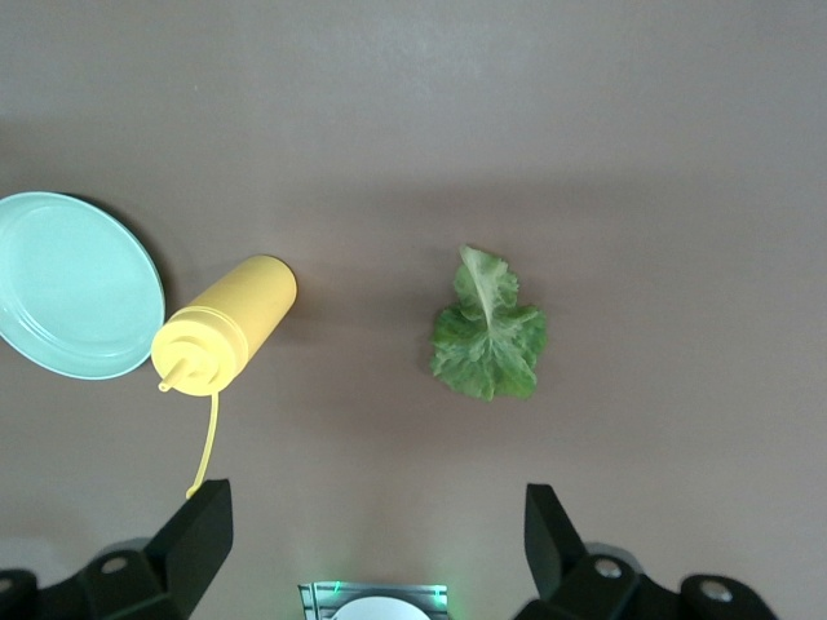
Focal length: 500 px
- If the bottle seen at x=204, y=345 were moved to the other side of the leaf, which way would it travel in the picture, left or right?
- Right
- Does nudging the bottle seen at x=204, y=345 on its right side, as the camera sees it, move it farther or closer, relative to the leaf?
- Farther
